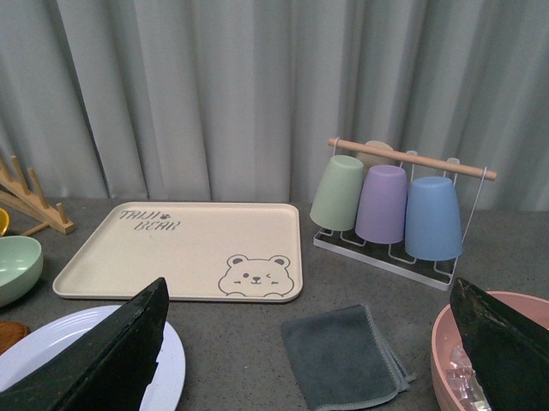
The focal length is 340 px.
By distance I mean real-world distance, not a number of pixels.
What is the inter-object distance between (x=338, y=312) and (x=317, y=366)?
85 millimetres

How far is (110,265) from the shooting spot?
57.0 cm

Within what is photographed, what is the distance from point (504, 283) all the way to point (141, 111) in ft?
2.330

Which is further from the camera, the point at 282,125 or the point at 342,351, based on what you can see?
the point at 282,125

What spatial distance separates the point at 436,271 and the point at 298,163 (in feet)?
1.127

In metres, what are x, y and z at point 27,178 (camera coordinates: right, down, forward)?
(-0.541, -0.068, 0.739)

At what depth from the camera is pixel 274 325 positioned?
456 millimetres

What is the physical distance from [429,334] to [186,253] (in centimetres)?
39.5

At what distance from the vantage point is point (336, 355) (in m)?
0.407

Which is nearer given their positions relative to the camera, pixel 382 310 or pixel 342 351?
pixel 342 351

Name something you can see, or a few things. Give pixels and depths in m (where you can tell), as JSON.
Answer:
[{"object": "grey cloth", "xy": [343, 356], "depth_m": 0.405}, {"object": "cup rack", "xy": [382, 266], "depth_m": 0.558}, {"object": "pink basin", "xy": [443, 356]}]

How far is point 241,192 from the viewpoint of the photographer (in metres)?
0.743

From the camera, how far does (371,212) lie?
513 millimetres

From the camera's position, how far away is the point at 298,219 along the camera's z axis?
678 mm

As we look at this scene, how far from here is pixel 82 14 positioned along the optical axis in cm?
55.9

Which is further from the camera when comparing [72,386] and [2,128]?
[2,128]

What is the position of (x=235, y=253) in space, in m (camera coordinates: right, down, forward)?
(-0.068, 0.076, 0.591)

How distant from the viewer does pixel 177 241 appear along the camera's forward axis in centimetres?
62.8
